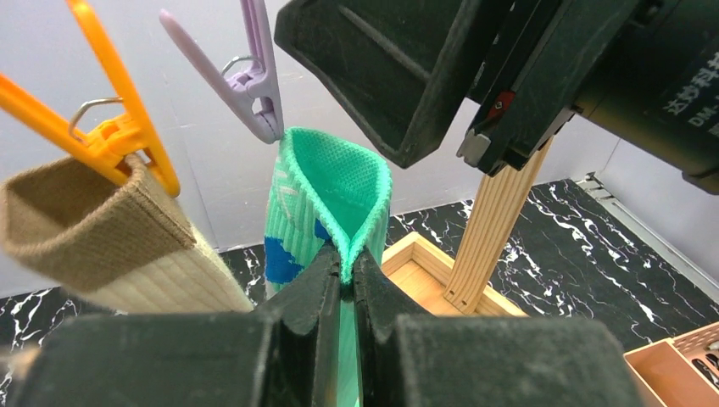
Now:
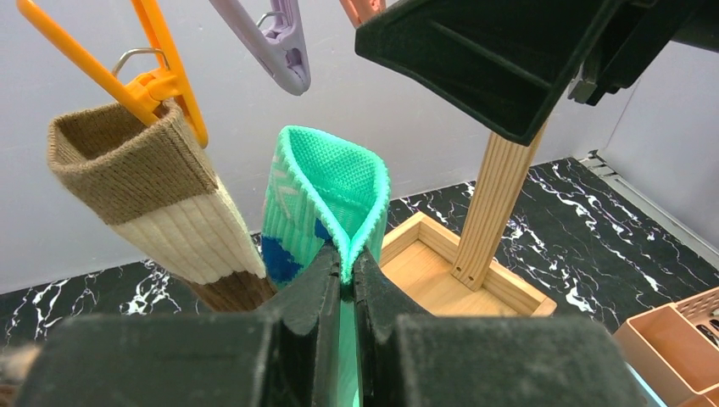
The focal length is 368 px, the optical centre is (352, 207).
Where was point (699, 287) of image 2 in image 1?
[696, 319]
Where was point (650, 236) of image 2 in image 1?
[647, 263]
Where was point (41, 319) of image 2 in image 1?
[19, 331]
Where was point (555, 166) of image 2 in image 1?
[552, 187]
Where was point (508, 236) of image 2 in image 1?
[503, 258]
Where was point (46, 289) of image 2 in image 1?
[26, 299]
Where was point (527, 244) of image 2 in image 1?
[522, 268]
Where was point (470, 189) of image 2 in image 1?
[466, 208]
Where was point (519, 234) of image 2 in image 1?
[514, 257]
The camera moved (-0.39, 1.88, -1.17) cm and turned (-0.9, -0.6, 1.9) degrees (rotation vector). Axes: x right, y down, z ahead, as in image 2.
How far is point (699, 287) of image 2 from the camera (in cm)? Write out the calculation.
Same point in image 1: (696, 319)
Lens distortion: small
Without the rotation = (696, 319) rotated by (0.9, 0.6, -1.9) degrees = (705, 302)
Parallax in y = 302 − 287 = 15 px
Pixels from centre = 302 − 207 = 95 px
Depth = (focal length × move down − pixels from centre × move ahead) / parallax = (368 × 1.88 − 95 × (-1.17)) / 15 = (691.84 − (-111.15)) / 15 = 802.99 / 15 = 53.5 cm
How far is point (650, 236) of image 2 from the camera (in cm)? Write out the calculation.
Same point in image 1: (647, 263)
Lens distortion: small
Without the rotation = (647, 263) rotated by (0.9, 0.6, -1.9) degrees = (654, 248)
Parallax in y = 248 − 236 = 12 px
Pixels from centre = 248 − 207 = 41 px
Depth = (focal length × move down − pixels from centre × move ahead) / parallax = (368 × 1.88 − 41 × (-1.17)) / 12 = (691.84 − (-47.97)) / 12 = 739.81 / 12 = 61.7 cm
